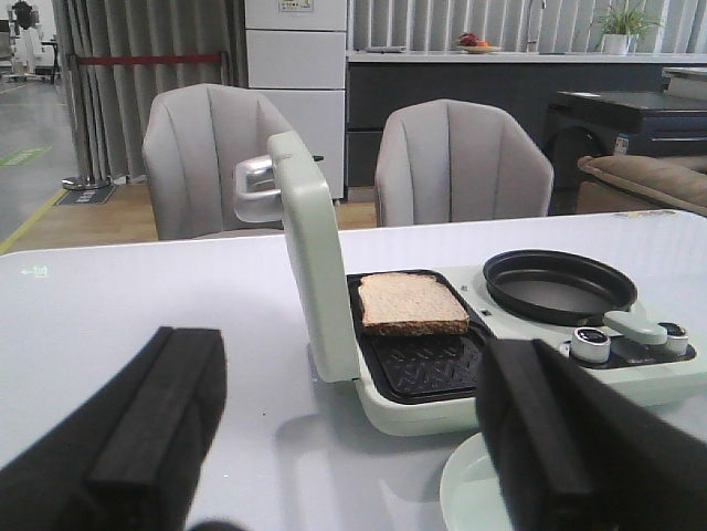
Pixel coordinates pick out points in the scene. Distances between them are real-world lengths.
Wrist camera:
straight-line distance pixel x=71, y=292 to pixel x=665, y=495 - 0.798 m
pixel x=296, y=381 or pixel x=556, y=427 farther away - pixel x=296, y=381
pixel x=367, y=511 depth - 0.411 m
